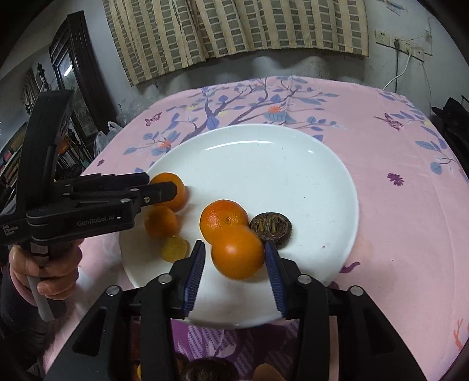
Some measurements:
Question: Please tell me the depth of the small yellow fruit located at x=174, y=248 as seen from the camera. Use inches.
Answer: It's roughly 6.3 in from the lens.

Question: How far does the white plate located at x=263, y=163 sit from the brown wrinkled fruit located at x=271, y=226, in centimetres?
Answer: I get 10.6 cm.

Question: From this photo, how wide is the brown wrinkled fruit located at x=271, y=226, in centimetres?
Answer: Probably around 3.7 cm.

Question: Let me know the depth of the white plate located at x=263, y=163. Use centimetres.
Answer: Its depth is about 22.8 cm.

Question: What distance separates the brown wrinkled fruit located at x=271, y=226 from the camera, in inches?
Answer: Maybe 5.8 in.

